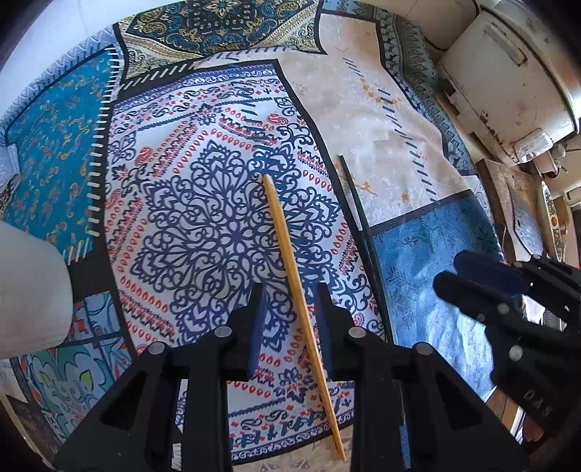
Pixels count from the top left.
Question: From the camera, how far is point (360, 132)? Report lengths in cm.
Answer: 17.6

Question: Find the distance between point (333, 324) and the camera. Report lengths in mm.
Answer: 80

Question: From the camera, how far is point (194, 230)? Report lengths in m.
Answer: 0.131

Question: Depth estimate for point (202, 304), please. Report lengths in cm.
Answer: 12.2

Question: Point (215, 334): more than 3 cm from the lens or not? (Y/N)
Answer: Y

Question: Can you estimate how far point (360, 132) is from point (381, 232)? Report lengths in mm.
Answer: 90

